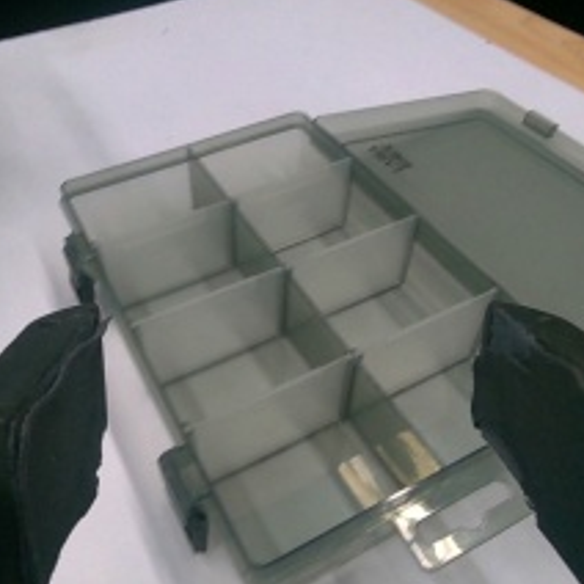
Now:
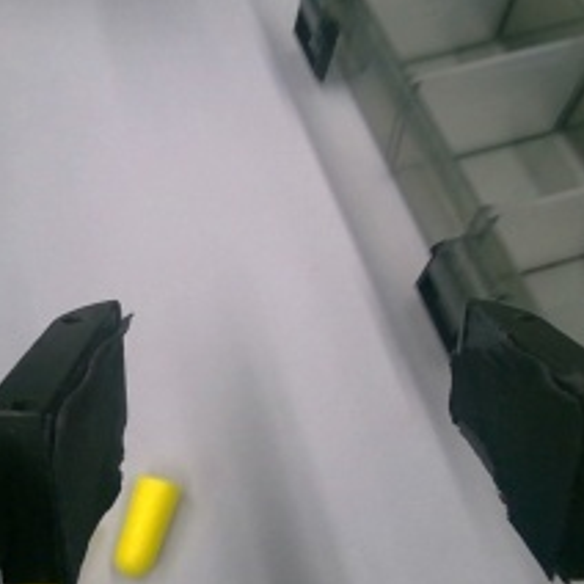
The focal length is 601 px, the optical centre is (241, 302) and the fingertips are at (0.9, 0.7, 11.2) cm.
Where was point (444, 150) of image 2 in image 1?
[156, 380]
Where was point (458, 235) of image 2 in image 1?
[176, 446]
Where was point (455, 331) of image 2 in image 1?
[189, 528]
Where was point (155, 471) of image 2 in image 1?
out of view
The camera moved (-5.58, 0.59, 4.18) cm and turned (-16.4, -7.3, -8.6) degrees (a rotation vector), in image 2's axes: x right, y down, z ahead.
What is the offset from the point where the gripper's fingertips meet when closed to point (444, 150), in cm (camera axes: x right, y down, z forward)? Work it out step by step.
Same point in image 1: (156, 380)
Lens distortion: small
Corrected for the turn = (156, 380) rotated by (16.4, 7.3, 8.6) degrees = (235, 199)
Disparity in x = 235 − 444 = -209 px
Pixels from centre = 235 − 241 = -6 px
Depth = (focal length × move right − pixels from centre × move ahead) / disparity = (601 × (-5.58) − (-6) × 4.18) / (-209) = (-3353.58 − (-25.08)) / (-209) = -3328.5 / (-209) = 15.9 cm
Right of the camera = (x − centre x) × depth / focal length = (444 − 241) × 15.9 / 601 = 5.4 cm
Down from the camera = (y − centre y) × depth / focal length = (150 − 302) × 15.9 / 601 = -4.0 cm
Offset = (right, down, depth) − fingertips = (5.4, -4.0, 15.9) − (0.9, 0.7, 11.2) = (4.5, -4.7, 4.7) cm
Between the fingers? no
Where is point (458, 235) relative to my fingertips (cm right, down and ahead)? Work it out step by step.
Same point in image 1: (176, 446)
Lens distortion: small
Corrected for the turn = (176, 446) rotated by (16.4, 7.3, 8.6) degrees = (246, 266)
Disparity in x = 246 − 458 = -212 px
Pixels from centre = 246 − 241 = 5 px
Depth = (focal length × move right − pixels from centre × move ahead) / disparity = (601 × (-5.58) − 5 × 4.18) / (-212) = (-3353.58 − 20.9) / (-212) = -3374.48 / (-212) = 15.9 cm
Right of the camera = (x − centre x) × depth / focal length = (458 − 241) × 15.9 / 601 = 5.7 cm
Down from the camera = (y − centre y) × depth / focal length = (235 − 302) × 15.9 / 601 = -1.8 cm
Offset = (right, down, depth) − fingertips = (5.7, -1.8, 15.9) − (0.9, 0.7, 11.2) = (4.8, -2.5, 4.7) cm
Between the fingers? no
